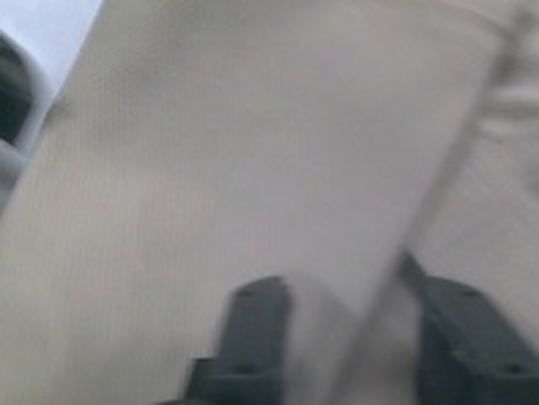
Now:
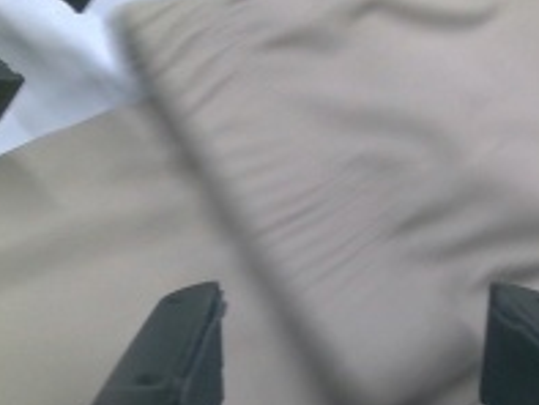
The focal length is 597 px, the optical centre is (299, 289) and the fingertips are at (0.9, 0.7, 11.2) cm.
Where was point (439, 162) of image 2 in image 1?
out of view
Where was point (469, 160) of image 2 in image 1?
out of view
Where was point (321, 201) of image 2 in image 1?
[458, 157]
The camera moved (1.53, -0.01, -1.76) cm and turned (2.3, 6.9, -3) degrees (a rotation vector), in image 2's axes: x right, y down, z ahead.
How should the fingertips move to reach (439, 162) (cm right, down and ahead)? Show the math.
Same point in image 1: out of view, so can't triangulate
Depth by eye ~ 16.1 cm
Right of the camera = (x - centre x) * depth / focal length = (439 - 299) * 16.1 / 597 = 3.8 cm
Down from the camera = (y - centre y) * depth / focal length = (162 - 289) * 16.1 / 597 = -3.4 cm
From the fingertips = (right, down, depth) - fingertips = (3.8, -3.4, 16.1) - (0.9, 0.7, 11.2) = (2.9, -4.1, 4.9) cm
Between the fingers? no
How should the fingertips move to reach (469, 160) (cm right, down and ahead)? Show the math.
Same point in image 1: out of view, so can't triangulate
Depth by eye ~ 16.2 cm
Right of the camera = (x - centre x) * depth / focal length = (469 - 299) * 16.2 / 597 = 4.6 cm
Down from the camera = (y - centre y) * depth / focal length = (160 - 289) * 16.2 / 597 = -3.5 cm
From the fingertips = (right, down, depth) - fingertips = (4.6, -3.5, 16.2) - (0.9, 0.7, 11.2) = (3.7, -4.2, 5.0) cm
Between the fingers? no
